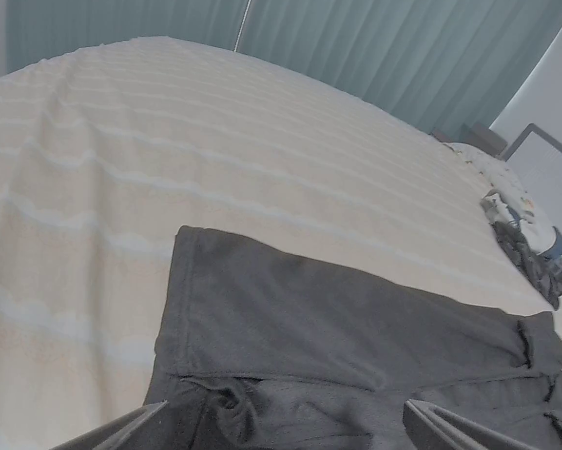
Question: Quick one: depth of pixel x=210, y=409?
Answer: 9.4 centimetres

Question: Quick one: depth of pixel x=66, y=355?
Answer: 9.4 centimetres

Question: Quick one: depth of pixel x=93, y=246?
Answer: 14.7 centimetres

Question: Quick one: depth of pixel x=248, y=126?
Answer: 38.5 centimetres

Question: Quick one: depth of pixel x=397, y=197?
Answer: 39.2 centimetres

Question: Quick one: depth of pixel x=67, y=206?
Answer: 16.3 centimetres

